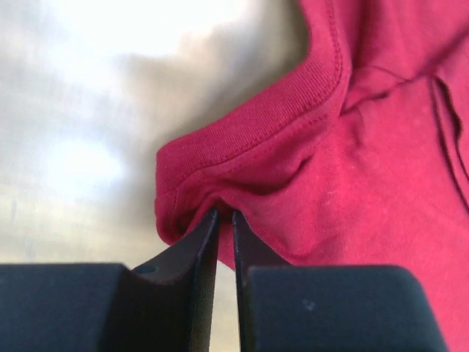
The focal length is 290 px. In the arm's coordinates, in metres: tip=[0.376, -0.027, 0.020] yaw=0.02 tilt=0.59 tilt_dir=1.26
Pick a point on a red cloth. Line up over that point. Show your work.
Red cloth: at (342, 164)
Spot straight below the gripper: (224, 215)
Gap right in the picture ≈ 0.067 m
Gap up in the picture ≈ 0.023 m
Picture right, in the arm's axes = (cos(yaw), sin(yaw)) = (cos(0.02), sin(0.02)) = (1.000, 0.020)
Picture up, in the arm's axes = (-sin(yaw), cos(yaw)) = (-0.020, 1.000)
Move = gap right × picture right + gap up × picture up = 0.067 × (1.000, 0.020) + 0.023 × (-0.020, 1.000) = (0.067, 0.024) m
Target = tip + move = (0.376, -0.027) + (0.067, 0.024) = (0.443, -0.003) m
Distance to move = √(0.067² + 0.024²) = 0.071 m
Lined up before moving (within 0.02 m)? 0.071 ≥ 0.02, so no
